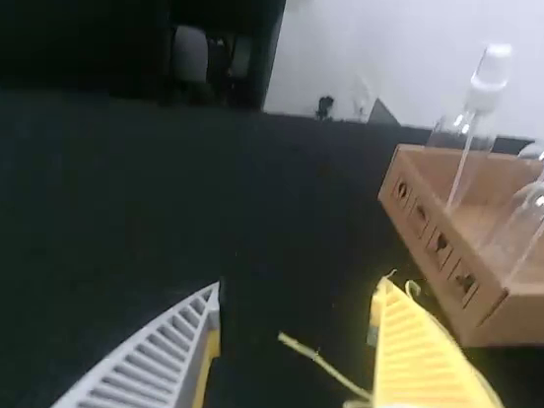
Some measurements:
Give the 3D distance separating the spot at (521,400) and the spot at (189,254). Answer: 0.208m
In three-dimensional space, how far apart are the spot at (303,391) and the spot at (61,375)? Answer: Just about 0.116m.
In this picture, how far from the camera is the spot at (483,322)? Answer: About 0.251m from the camera.
Tell me how far it is between the spot at (484,404) and the spot at (93,154). Answer: Roughly 0.336m in a straight line.
Camera-wise, the spot at (484,404) or the spot at (189,254), which is closer? Answer: Pretty sure it's the spot at (484,404).
Which object, the spot at (93,154) or the spot at (303,391), has more distance to the camera? Answer: The spot at (93,154), it's more distant.
Distance from camera: which is greater, the spot at (61,375) or the spot at (521,400)? Answer: The spot at (521,400), it's more distant.
